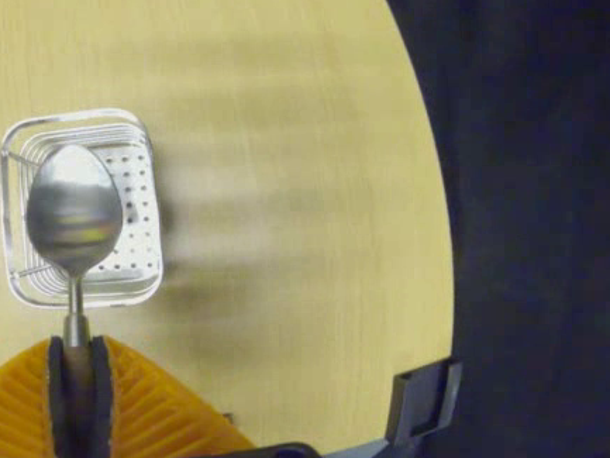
Q: What's the front-to-back distance from the spot at pixel column 73, row 55 to the spot at pixel column 320, row 19, relative to the camera?
A: About 2.1 in further away.
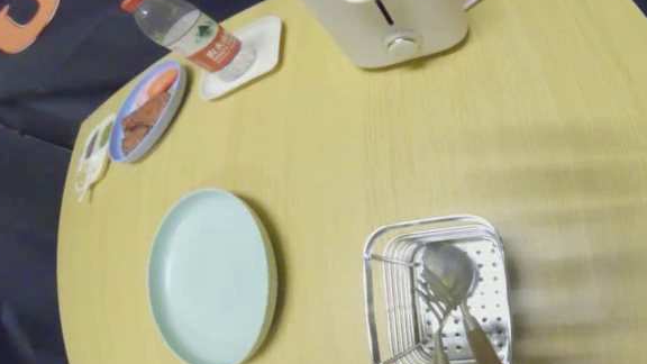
Q: What's the front-to-back distance from the spot at pixel column 278, row 339 to the spot at pixel column 300, row 7, relative to the camera?
A: About 7.0 in further away.
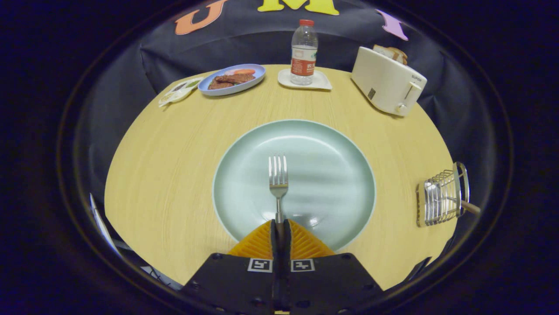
Q: What's the front-to-back distance from the spot at pixel column 336, row 226 to the sachet at column 179, row 91, relative to the camera?
A: About 6.4 in further away.
